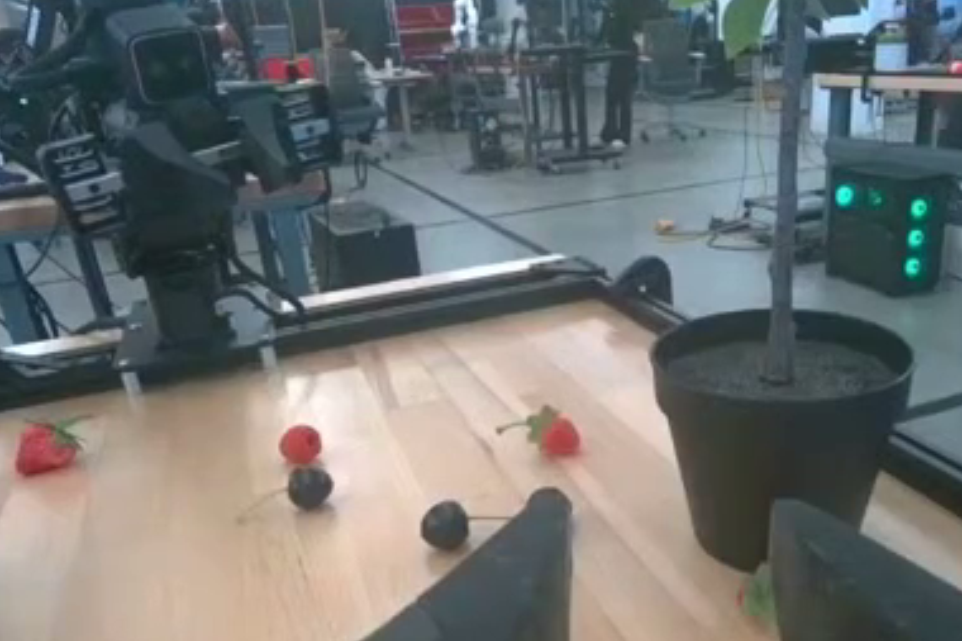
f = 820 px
Q: What is the projected distance from the fingertips to the black pot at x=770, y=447 along the approach direction, in centimetres? Answer in a sentence.
A: In the gripper's forward direction, the gap from the tips to the black pot measures 22.6 cm.
Q: So if I just push forward from here, do I pass within 4.8 cm of the black pot? Return a boolean.
A: False
